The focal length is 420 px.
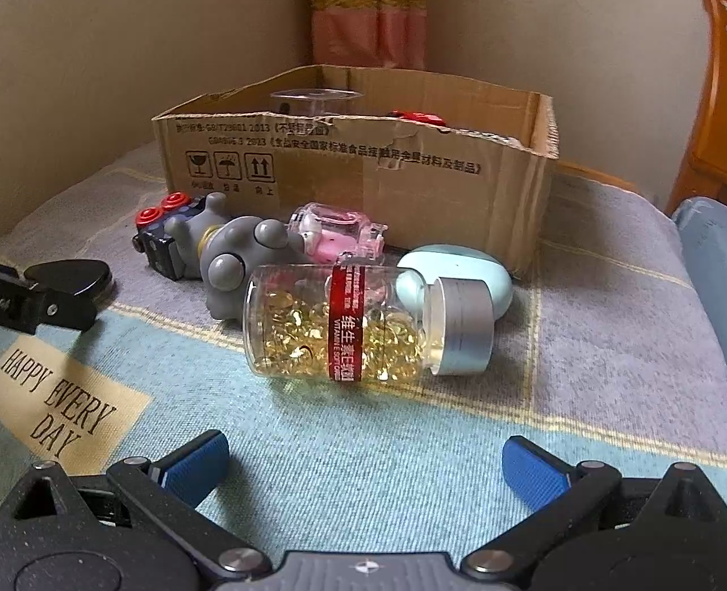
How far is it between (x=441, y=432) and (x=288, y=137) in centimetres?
17.1

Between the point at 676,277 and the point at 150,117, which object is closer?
the point at 676,277

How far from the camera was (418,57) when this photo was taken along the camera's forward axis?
81.7 cm

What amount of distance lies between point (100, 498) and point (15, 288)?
10.3 centimetres

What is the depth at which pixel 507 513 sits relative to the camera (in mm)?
125

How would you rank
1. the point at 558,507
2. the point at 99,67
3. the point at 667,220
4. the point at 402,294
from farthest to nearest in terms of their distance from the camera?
1. the point at 99,67
2. the point at 667,220
3. the point at 402,294
4. the point at 558,507

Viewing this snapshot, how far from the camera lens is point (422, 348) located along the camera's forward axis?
15.0 cm

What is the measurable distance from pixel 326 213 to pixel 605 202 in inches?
10.49

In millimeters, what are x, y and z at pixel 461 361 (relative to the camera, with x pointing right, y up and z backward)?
(36, -24, -151)

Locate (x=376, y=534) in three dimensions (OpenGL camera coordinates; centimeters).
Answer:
(0.4, -7.7, -12.1)

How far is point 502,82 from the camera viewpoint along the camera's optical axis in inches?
37.78

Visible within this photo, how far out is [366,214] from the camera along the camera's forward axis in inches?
9.20

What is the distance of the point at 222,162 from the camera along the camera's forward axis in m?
0.246

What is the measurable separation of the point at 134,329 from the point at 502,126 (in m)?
0.377

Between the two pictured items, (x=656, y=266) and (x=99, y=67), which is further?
(x=99, y=67)

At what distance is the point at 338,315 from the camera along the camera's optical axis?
145 mm

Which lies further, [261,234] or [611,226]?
[611,226]

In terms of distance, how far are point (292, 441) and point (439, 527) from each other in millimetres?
62

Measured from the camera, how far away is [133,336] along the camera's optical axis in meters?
0.191

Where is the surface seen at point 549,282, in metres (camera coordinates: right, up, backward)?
(0.109, 0.010, -0.232)

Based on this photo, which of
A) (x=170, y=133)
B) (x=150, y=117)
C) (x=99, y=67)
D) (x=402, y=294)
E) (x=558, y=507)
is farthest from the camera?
(x=150, y=117)

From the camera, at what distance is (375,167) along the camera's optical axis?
0.215 metres

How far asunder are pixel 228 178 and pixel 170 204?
40mm
